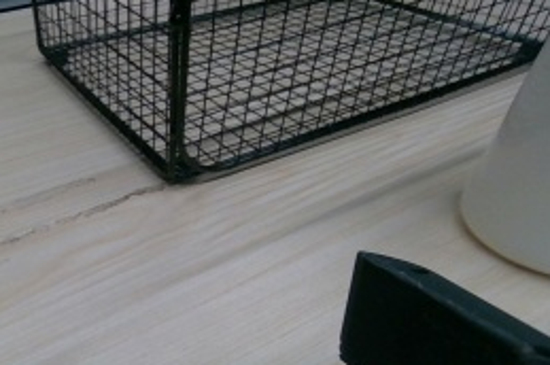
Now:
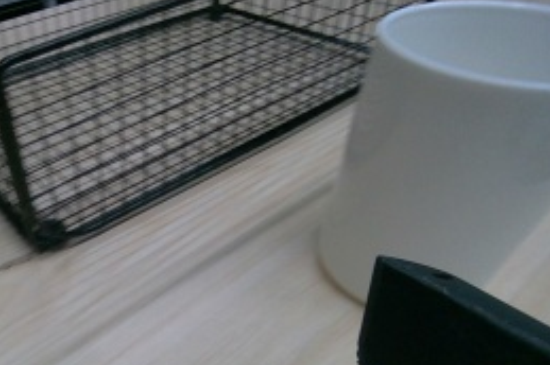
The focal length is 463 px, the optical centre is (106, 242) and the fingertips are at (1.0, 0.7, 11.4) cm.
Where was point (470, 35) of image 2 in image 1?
out of view
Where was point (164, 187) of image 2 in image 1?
[294, 140]
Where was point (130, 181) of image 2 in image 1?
[260, 131]
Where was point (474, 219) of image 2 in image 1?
out of view
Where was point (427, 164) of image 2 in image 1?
out of view
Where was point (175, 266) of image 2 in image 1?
[307, 208]
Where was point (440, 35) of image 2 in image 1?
out of view
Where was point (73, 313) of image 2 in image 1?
[207, 237]
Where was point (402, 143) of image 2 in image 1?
out of view
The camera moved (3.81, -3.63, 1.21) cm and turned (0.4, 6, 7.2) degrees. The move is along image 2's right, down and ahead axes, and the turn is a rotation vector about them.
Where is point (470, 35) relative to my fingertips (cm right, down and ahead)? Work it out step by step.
Same point in image 1: out of view, so can't triangulate
Estimated depth ≈ 17.0 cm
Right of the camera ≈ 13.5 cm
Down from the camera ≈ -7.7 cm
From the fingertips = (right, down, depth) - fingertips = (13.5, -7.7, 17.0) - (1.0, 0.7, 11.4) = (12.5, -8.4, 5.6) cm
Would closing now pinch that exact spot? no
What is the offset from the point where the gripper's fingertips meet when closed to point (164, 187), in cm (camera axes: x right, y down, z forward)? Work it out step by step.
Same point in image 1: (294, 140)
Lens distortion: small
With the camera's turn undone = (294, 140) rotated by (-0.4, -6, -7.2) degrees = (226, 128)
Disparity in x = 226 - 164 = 62 px
Pixels from centre = 226 - 106 = 120 px
Depth = (focal length * move right - pixels from centre * move ahead) / disparity = (463 * 3.81 - 120 * 1.21) / 62 = (1764.03 - 145.2) / 62 = 1618.83 / 62 = 26.1 cm
Right of the camera = (x - centre x) * depth / focal length = (164 - 106) * 26.1 / 463 = 3.3 cm
Down from the camera = (y - centre y) * depth / focal length = (187 - 242) * 26.1 / 463 = -3.1 cm
From the fingertips = (right, down, depth) - fingertips = (3.3, -3.1, 26.1) - (1.0, 0.7, 11.4) = (2.3, -3.8, 14.7) cm
Would closing now pinch that exact spot? no
